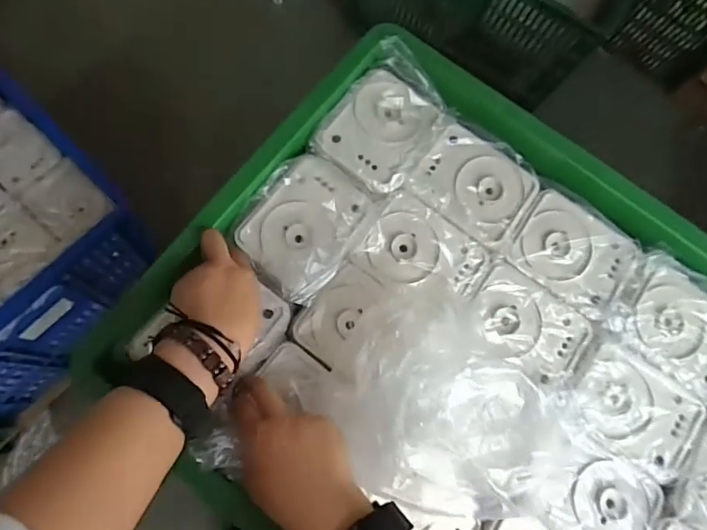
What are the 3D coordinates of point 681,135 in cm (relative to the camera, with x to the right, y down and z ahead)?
(99.0, -39.2, 151.4)

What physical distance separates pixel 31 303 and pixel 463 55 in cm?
114.5

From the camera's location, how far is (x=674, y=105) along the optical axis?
1.506 m

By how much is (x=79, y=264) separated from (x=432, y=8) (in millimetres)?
1046

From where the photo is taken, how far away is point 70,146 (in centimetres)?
74.5

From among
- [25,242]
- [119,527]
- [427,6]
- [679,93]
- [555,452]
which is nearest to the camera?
[119,527]

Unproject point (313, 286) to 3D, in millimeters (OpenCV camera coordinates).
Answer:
(-39, 20, 449)

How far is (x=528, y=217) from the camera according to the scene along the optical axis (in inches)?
20.17

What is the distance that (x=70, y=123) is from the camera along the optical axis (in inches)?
49.39

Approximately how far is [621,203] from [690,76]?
1.211 meters

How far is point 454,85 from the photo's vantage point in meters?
0.521

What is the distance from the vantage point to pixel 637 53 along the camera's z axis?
1.460 m

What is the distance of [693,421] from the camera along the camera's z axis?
1.598 feet

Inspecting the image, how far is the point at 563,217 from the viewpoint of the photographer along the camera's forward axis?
0.515 metres

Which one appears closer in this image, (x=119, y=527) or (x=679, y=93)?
(x=119, y=527)

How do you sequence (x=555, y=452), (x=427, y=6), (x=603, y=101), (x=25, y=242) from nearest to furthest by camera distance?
(x=555, y=452)
(x=25, y=242)
(x=427, y=6)
(x=603, y=101)

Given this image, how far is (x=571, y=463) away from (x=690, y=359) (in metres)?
0.165

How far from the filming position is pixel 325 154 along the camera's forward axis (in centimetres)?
49.0

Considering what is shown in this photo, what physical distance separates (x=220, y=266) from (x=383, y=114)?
0.247 m

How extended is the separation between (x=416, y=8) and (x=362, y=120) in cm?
92.8

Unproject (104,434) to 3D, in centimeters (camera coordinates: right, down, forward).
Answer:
(-15.3, 10.4, 28.4)

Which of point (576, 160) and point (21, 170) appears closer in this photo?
point (576, 160)

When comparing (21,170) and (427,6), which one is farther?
(427,6)
